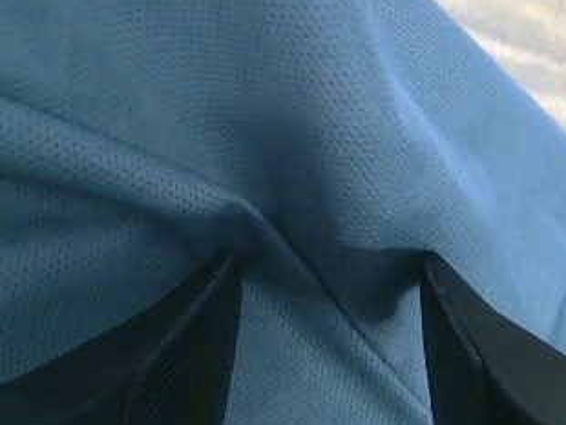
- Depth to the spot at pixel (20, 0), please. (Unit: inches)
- Roughly 4.8 in from the viewpoint.
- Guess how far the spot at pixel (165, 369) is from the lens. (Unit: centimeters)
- Somewhere near 9.3 cm.
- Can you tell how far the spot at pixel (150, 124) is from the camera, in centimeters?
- That's 13.5 cm.
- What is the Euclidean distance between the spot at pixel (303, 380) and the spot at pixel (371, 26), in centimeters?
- Roughly 8.0 cm in a straight line.
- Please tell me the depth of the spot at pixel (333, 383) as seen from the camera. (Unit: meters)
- It's 0.167 m away.
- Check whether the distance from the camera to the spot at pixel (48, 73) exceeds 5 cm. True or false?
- True
